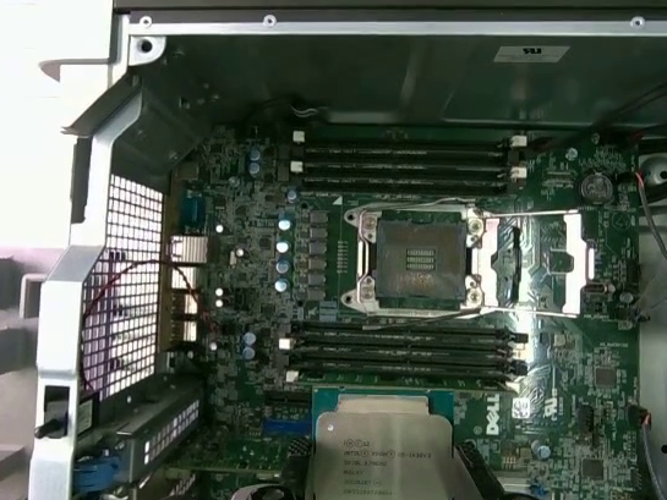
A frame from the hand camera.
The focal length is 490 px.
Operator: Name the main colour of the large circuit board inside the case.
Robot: Green
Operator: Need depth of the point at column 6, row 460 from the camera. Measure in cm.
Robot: 33.2
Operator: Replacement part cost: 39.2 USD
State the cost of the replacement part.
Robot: 39.2 USD
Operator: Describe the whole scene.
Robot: An open Dell computer case is seen from above, with a green motherboard inside. The processor socket is open with its metal frame swung to the right, and there are banks of dark memory slots above and below it. At the bottom of the view, a processor with a silvery metal top is held near the camera.
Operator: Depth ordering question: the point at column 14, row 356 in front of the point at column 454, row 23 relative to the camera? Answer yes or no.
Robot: No.
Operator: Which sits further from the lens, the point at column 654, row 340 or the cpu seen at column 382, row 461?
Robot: point at column 654, row 340
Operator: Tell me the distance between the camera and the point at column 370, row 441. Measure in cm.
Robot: 14.2
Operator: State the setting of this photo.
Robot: Inside an open computer case
